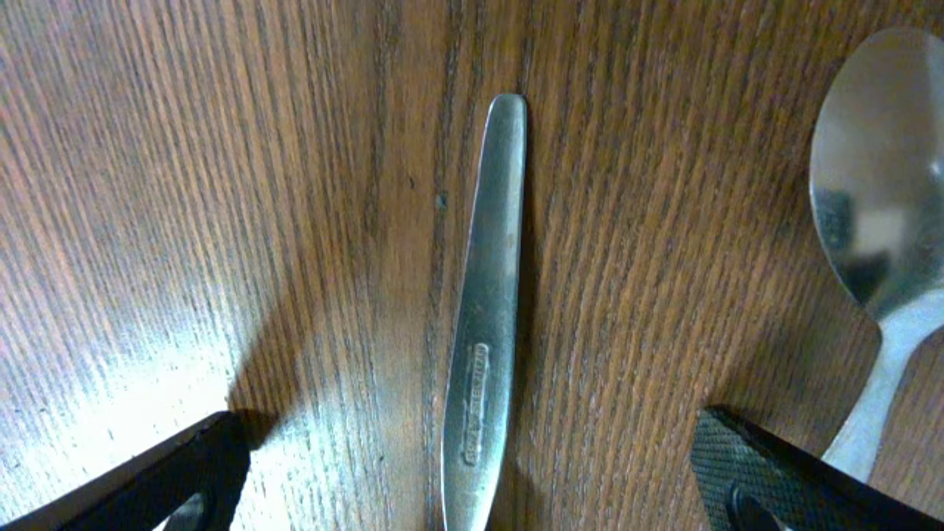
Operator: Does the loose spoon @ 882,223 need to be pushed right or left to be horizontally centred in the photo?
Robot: left
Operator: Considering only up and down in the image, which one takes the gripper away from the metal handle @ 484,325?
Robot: down
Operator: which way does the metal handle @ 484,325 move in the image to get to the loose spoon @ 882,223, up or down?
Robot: up
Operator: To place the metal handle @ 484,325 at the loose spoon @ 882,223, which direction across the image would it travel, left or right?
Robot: right
